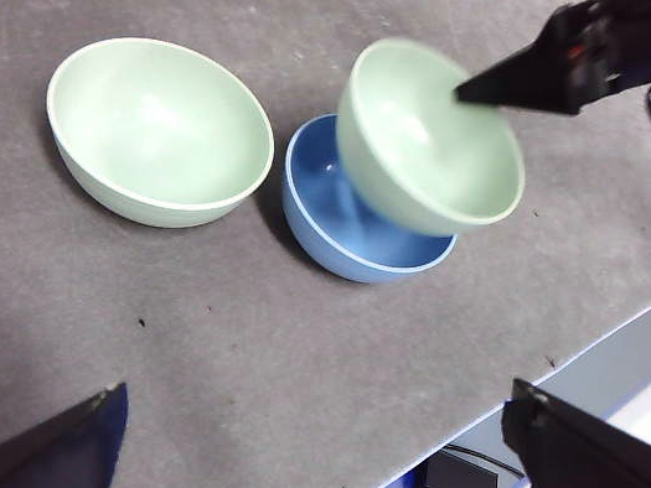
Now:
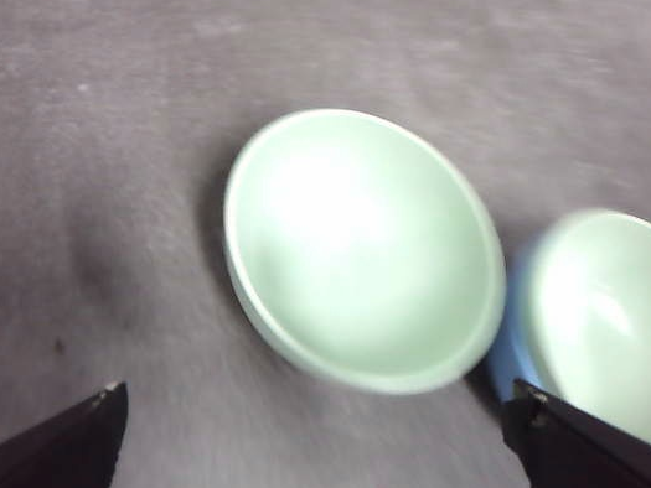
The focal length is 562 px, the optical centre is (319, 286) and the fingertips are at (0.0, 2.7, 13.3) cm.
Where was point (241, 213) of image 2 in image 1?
[61, 116]
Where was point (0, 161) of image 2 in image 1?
out of view
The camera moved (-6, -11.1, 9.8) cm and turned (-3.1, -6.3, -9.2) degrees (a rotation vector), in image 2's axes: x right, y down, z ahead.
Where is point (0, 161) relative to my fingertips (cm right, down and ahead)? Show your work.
Same point in image 1: out of view, so can't triangulate
Estimated depth ≈ 26.2 cm
Right of the camera ≈ -14.7 cm
Down from the camera ≈ -5.8 cm
Offset = (right, down, depth) - fingertips = (-14.7, -5.8, 26.2) - (0.0, 2.7, 13.3) = (-14.7, -8.5, 12.9) cm
Between the fingers? no
